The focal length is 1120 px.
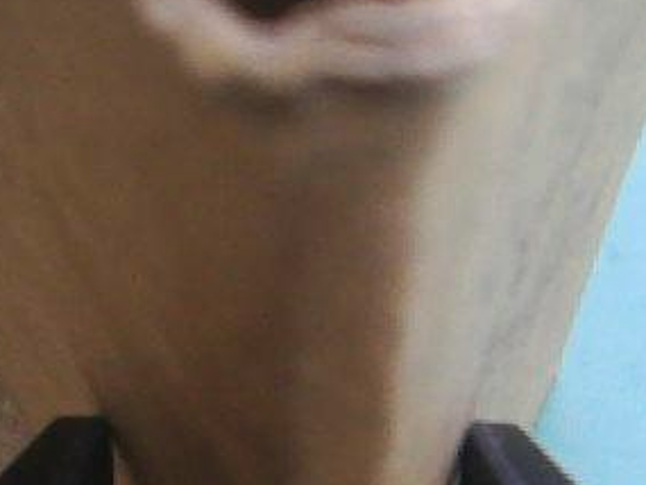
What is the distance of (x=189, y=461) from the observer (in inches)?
4.38

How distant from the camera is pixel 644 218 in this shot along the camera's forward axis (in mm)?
247

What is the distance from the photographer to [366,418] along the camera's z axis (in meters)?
0.086

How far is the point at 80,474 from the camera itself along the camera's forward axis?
0.339 ft

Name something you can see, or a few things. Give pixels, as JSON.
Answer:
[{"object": "panel", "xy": [298, 234]}]

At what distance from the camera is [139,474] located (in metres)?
0.129

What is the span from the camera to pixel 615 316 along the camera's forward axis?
23.7 cm

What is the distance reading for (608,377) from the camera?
0.758 ft

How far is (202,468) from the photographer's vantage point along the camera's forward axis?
0.108m

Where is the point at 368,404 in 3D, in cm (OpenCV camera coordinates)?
(0.3, 1.2, 8.5)
